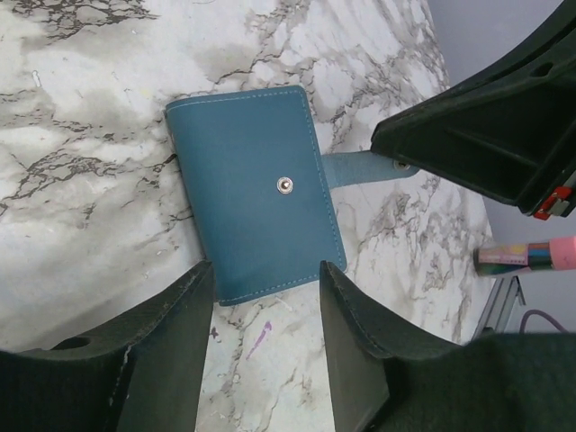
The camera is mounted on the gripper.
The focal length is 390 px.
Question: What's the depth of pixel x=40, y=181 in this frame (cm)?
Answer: 14.9 cm

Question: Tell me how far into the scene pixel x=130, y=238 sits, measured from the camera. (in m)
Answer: 0.174 m

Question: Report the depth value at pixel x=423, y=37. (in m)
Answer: 0.570 m

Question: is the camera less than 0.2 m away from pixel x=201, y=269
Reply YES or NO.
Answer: YES

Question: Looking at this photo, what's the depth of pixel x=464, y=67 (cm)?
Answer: 64.2 cm

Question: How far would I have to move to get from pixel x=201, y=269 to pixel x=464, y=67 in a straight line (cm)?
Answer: 65.9 cm

